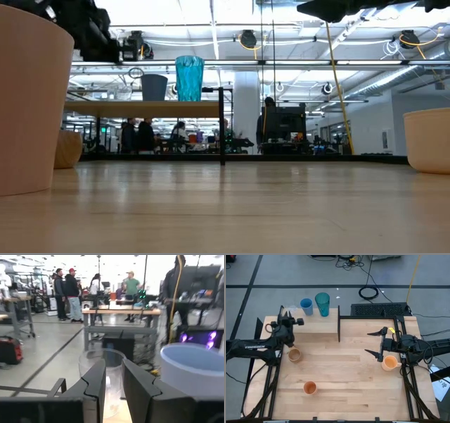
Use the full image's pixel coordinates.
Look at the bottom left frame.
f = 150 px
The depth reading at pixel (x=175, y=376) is 0.18 metres.
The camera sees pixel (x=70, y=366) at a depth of 2.31 metres.
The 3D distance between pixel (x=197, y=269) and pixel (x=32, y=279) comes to 4.93 metres.
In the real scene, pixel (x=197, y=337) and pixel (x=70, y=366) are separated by 1.88 metres, point to point.
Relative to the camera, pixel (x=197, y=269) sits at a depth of 2.32 metres.
